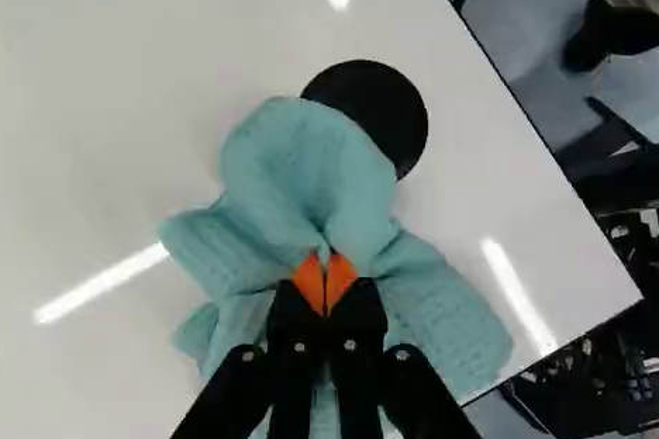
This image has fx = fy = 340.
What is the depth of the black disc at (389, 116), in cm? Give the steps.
True size ≈ 8.3 cm
Endpoints: (329, 66), (424, 146)
Size in the image = √((424 - 329)² + (146 - 66)²) = 124 px
Depth = focal length · true size / size in the image = 340 · 8.3 / 124 = 22.8 cm
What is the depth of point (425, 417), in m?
0.103
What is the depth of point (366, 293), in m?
0.142
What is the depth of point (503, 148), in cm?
22.0
